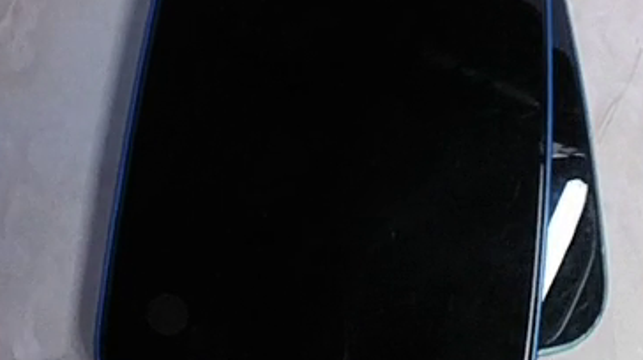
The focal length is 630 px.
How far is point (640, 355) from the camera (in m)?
0.113
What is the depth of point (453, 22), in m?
0.113
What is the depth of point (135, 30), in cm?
11.7
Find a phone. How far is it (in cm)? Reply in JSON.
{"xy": [327, 232], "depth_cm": 10.2}
